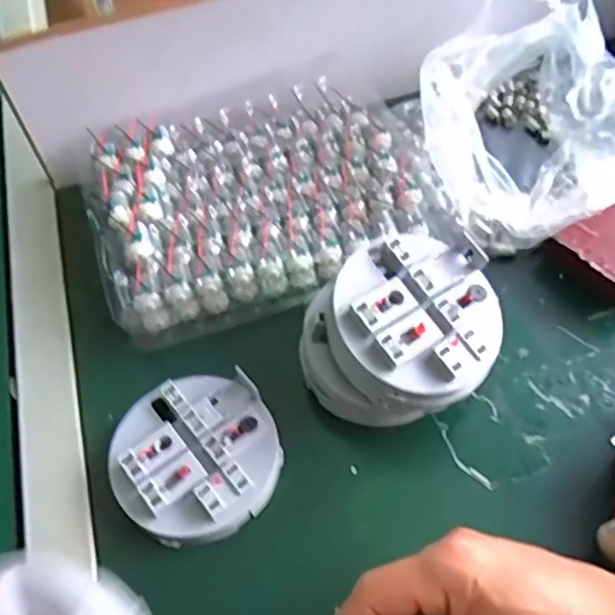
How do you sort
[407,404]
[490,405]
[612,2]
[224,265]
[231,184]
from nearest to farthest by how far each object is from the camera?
1. [407,404]
2. [490,405]
3. [224,265]
4. [231,184]
5. [612,2]

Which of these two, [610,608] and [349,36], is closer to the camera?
[610,608]

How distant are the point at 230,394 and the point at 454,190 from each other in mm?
231

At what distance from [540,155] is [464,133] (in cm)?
12.2

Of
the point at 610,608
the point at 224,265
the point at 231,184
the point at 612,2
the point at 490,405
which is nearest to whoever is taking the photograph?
the point at 610,608

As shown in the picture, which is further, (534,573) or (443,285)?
(443,285)

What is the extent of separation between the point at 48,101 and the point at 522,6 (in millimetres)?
398

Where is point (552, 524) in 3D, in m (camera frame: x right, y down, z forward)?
(0.141, 0.125, 0.369)

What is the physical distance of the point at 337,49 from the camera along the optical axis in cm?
53.8

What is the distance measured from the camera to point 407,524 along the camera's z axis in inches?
15.11

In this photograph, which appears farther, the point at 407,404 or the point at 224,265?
the point at 224,265

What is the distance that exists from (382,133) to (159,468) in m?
0.319

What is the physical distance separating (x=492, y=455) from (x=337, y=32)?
357 millimetres

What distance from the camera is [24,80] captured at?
19.63 inches

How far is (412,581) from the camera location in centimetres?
29.2

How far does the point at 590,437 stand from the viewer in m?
0.397

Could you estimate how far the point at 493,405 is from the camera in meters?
0.415

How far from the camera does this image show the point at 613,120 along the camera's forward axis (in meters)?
0.516

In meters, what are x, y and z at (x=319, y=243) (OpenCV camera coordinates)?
(0.009, -0.047, 0.464)

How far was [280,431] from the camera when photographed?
41.3cm

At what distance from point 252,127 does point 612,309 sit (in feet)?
1.050

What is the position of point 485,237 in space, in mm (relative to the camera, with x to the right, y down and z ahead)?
(134, -53, 482)

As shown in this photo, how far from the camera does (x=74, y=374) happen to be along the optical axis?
455 millimetres
